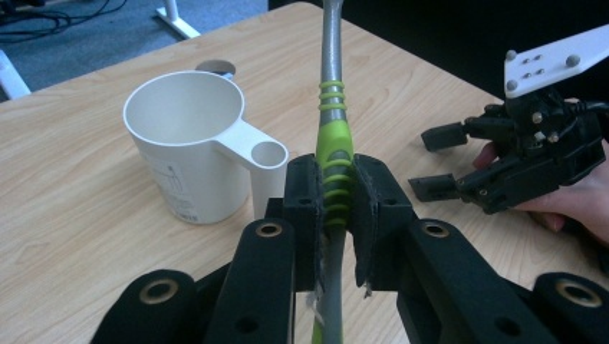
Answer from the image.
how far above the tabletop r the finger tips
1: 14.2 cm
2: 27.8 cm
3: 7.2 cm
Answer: 1
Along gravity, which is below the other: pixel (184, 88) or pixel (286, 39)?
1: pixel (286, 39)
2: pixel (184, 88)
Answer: 1
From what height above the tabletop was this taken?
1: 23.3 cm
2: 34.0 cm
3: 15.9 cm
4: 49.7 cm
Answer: 1
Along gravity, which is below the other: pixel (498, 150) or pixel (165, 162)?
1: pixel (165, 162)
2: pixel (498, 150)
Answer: 2
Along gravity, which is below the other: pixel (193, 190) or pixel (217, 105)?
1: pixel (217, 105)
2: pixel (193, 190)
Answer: 2
